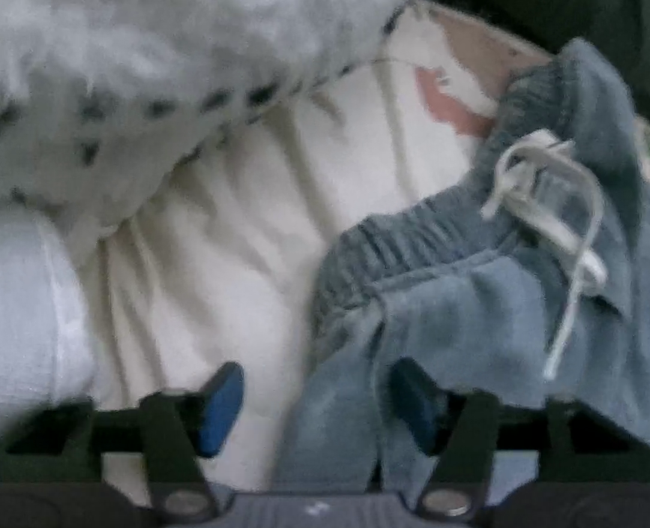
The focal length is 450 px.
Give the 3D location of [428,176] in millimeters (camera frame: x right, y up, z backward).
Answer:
(55, 46, -231)

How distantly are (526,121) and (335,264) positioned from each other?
0.161 metres

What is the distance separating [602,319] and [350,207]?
164 mm

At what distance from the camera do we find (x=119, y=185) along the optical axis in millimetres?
123

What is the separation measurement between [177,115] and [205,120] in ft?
0.052

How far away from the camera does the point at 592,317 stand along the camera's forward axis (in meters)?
0.225

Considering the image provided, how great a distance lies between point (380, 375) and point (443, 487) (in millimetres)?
92

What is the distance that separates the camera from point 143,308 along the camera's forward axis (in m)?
0.156

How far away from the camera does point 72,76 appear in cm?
6.3

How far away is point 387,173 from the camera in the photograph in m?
0.217

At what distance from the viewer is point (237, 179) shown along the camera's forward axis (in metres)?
0.182

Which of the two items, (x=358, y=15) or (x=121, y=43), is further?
(x=358, y=15)

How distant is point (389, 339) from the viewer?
157 mm

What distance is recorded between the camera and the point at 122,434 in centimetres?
8.2

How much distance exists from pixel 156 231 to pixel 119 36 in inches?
4.23

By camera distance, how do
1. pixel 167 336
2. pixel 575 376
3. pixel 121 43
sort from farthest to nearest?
pixel 575 376, pixel 167 336, pixel 121 43

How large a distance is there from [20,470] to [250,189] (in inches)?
5.63

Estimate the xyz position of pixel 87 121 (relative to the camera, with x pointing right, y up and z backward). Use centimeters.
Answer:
(-4.6, 2.8, -7.6)

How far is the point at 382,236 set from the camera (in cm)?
18.5

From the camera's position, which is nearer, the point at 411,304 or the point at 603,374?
the point at 411,304

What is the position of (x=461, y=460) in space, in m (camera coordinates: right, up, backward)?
(0.024, -0.034, -0.071)

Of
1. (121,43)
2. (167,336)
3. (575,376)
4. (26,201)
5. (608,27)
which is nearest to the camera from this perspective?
(121,43)

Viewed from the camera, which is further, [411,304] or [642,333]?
[642,333]
